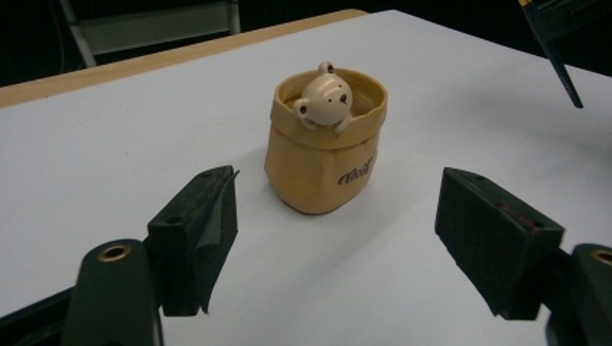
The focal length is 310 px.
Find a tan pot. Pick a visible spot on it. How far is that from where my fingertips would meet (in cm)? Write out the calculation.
Where the fingertips would meet: at (333, 193), depth ≈ 11.4 cm
Tan pot: at (319, 160), depth ≈ 19.5 cm
Forward = object depth - fingertip depth = 19.5 - 11.4 = 8.1 cm
Right of the fingertips ≈ -0.1 cm
Down from the fingertips ≈ -1.5 cm
Total distance = sqrt(forward^2 + right^2 + down^2) = sqrt(8.1^2 + (-0.1)^2 + (-1.5)^2) = 8.2 cm
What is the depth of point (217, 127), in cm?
30.3
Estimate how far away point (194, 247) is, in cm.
7.1
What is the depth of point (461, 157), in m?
0.29
